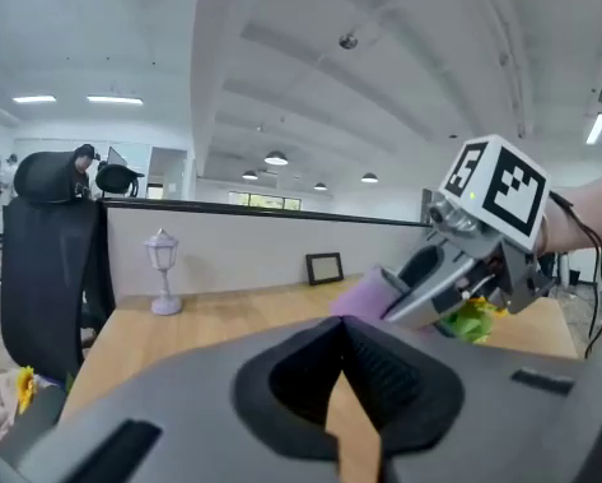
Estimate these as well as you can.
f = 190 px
Which is farther from the spot the photo was taken from, point column 331, row 266 or the cloth seen at column 363, row 292?
Point column 331, row 266.
The green leaves seen at column 474, row 320 and point column 410, row 231: which one is nearer to the camera?
The green leaves seen at column 474, row 320.
Given the small lilac lamp seen at column 164, row 272 and point column 499, row 159, return the one closer to the camera.
Point column 499, row 159.
More than 900 cm between the camera and point column 293, row 125? (Y/N)
N.
Which is more close to camera, point column 491, row 295 or point column 279, row 47?
Point column 491, row 295.
